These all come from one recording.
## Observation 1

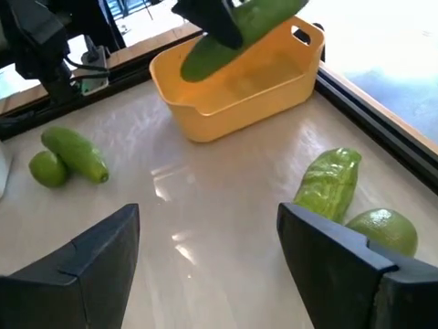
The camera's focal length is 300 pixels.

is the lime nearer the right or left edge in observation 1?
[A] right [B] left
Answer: A
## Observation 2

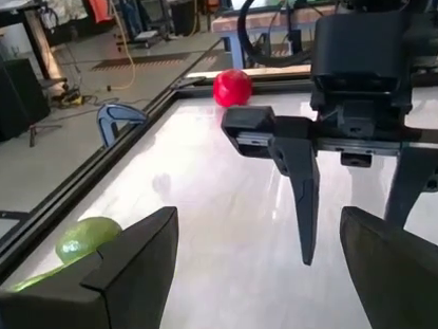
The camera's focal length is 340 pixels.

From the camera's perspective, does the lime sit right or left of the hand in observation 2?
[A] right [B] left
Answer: B
